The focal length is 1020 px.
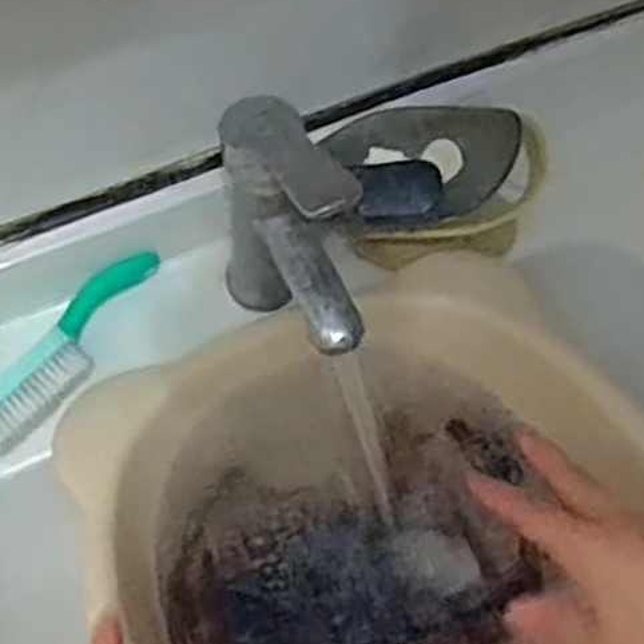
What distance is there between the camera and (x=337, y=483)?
0.630m

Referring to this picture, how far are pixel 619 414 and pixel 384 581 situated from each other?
0.165 metres

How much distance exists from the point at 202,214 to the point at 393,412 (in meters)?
0.177

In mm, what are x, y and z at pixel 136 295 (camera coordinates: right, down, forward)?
(-120, -17, 660)

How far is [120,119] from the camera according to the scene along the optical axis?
0.604 m

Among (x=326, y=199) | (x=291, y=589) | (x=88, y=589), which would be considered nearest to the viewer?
(x=326, y=199)

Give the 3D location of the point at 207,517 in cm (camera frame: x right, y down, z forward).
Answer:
(-6.8, 11.6, 62.0)

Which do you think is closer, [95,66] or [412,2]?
[95,66]

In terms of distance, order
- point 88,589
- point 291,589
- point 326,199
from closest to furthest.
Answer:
point 326,199
point 88,589
point 291,589

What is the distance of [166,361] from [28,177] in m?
0.146

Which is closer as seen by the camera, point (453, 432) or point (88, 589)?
point (88, 589)

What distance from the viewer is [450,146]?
2.141 feet

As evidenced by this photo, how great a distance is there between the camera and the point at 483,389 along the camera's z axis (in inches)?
25.40

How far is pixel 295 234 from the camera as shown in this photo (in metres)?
0.551

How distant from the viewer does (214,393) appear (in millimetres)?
637

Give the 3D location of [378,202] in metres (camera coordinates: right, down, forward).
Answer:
(0.036, -0.077, 0.655)

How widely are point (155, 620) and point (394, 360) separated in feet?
0.706

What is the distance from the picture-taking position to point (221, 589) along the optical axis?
60.7cm

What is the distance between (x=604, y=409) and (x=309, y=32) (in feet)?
0.926

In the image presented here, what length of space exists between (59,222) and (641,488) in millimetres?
375

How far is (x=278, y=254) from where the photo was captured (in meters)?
0.557

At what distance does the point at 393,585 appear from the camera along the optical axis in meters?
0.609

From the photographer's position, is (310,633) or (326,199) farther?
(310,633)
